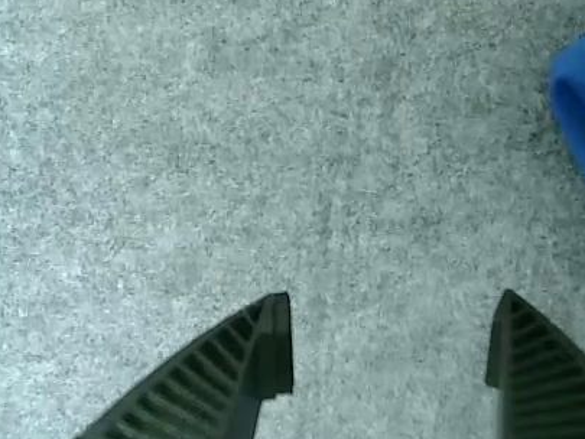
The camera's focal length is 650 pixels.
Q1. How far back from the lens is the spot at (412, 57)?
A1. 26.0 centimetres.

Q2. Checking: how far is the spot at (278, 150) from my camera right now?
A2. 27.1 centimetres.

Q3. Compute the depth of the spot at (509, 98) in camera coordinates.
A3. 25.4 centimetres.

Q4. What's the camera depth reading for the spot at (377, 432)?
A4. 26.9 centimetres.

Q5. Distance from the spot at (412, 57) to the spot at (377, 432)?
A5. 15.4 centimetres.

